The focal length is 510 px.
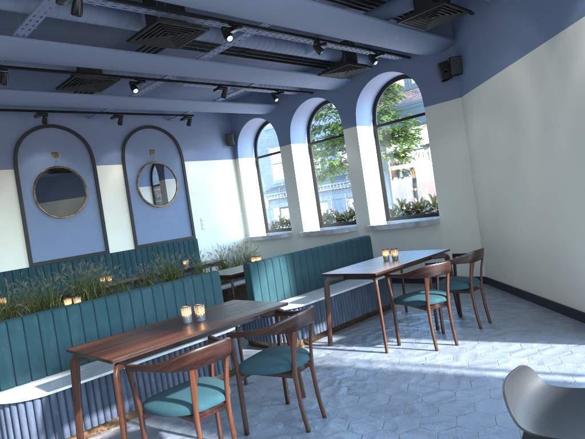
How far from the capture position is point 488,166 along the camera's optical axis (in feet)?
21.6

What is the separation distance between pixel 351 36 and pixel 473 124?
2.15m

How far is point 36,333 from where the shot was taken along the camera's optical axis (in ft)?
12.8

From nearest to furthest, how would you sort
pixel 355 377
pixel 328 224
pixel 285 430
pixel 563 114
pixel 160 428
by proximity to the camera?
pixel 285 430, pixel 160 428, pixel 355 377, pixel 563 114, pixel 328 224

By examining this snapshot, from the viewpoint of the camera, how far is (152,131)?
9.56 metres

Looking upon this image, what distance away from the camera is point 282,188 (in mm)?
10697

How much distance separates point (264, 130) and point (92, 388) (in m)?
7.82

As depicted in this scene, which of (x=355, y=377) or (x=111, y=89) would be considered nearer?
(x=355, y=377)

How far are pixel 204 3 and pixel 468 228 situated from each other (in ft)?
15.9

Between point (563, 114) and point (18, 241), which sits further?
point (18, 241)

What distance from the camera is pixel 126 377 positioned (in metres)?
3.97

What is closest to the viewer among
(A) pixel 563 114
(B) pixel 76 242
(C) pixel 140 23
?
(A) pixel 563 114

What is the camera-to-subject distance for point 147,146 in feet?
31.0

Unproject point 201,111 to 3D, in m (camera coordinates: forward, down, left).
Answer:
(8.90, -1.90, 1.59)

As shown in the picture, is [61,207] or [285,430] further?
[61,207]

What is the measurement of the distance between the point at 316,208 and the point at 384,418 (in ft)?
22.4

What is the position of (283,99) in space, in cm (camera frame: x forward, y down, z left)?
(967, -229, 17)

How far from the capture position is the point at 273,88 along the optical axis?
8.44 metres

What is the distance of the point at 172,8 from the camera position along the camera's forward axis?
475 cm

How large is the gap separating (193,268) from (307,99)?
3.72 metres

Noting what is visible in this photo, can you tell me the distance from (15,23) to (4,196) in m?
3.14

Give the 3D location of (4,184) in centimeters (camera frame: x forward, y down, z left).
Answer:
(771, -53, 439)

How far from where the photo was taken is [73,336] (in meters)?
4.11
